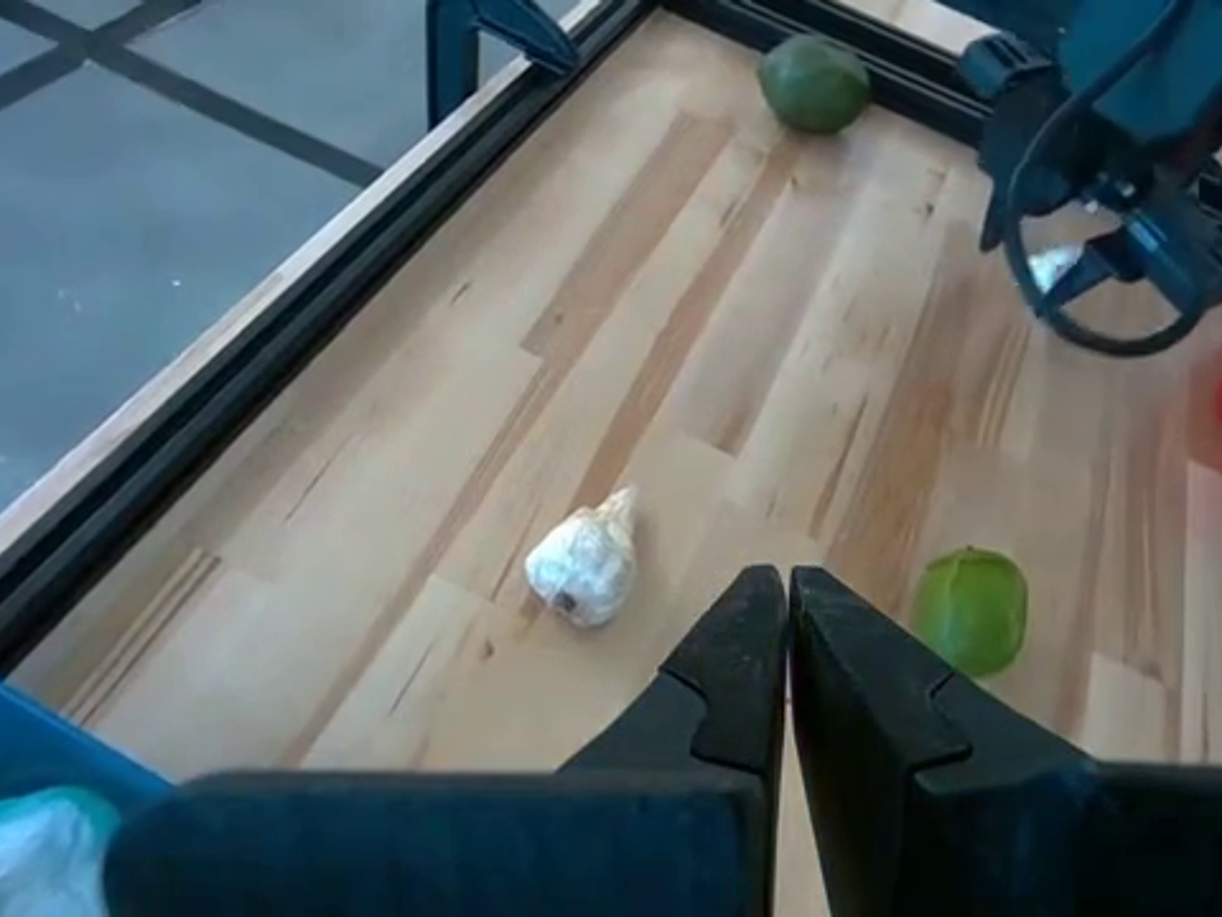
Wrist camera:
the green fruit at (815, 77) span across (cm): 6.4
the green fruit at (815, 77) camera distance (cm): 50.1
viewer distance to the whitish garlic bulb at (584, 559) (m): 0.294
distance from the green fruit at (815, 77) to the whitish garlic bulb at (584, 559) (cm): 35.7
